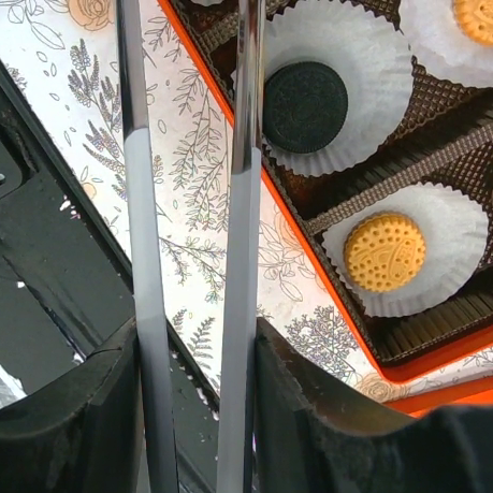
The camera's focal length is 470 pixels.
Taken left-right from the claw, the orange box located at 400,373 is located 11.7 centimeters to the right.
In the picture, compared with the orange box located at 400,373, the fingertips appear higher.
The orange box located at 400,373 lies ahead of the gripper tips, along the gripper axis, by 4.2 centimeters.
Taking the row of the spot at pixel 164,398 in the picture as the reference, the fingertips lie above it.
